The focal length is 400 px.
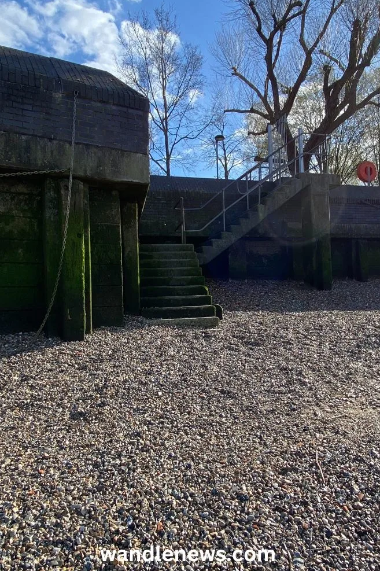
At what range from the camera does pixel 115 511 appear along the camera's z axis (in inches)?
89.7

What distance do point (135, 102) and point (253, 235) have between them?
5.23 meters

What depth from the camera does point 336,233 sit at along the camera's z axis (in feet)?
35.0

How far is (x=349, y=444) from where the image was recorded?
2999 millimetres

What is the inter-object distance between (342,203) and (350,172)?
1439 cm

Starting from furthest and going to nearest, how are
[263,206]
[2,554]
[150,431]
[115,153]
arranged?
[263,206] > [115,153] > [150,431] > [2,554]

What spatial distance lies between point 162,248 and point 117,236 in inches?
74.8

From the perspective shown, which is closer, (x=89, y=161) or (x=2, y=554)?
(x=2, y=554)

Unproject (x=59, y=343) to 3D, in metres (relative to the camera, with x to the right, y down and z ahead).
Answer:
(-1.61, 0.72, 4.92)

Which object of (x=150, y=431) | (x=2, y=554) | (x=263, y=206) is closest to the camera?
(x=2, y=554)

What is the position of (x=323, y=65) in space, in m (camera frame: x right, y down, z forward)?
(5.65, -9.33, 16.81)

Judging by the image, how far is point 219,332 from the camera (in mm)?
5864

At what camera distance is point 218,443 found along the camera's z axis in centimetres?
300

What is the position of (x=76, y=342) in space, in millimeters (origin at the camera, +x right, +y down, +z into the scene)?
(-1426, 720, 4991)

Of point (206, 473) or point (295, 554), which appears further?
point (206, 473)

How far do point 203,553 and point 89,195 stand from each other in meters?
4.86

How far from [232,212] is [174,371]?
7112mm

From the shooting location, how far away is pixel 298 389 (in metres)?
4.01

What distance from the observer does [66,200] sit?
5206 mm

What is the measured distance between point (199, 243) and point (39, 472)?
25.9ft

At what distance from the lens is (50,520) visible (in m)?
2.19

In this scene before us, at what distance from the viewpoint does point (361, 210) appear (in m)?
12.1

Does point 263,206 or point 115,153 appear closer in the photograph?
point 115,153
